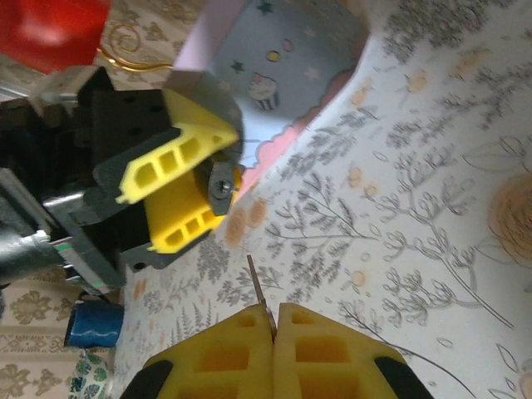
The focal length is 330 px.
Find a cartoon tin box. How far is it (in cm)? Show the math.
Pixel: (263, 64)
Endpoints: (201, 15), (313, 117)
Size in pixels = √((313 - 201)² + (117 - 15)²) = 151 px
True size ≈ 7.5 cm
Depth = focal length × true size / size in pixels = 330 × 7.5 / 151 = 16.4 cm
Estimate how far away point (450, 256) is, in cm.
15.6
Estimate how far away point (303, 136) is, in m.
0.283
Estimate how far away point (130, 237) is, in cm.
16.2
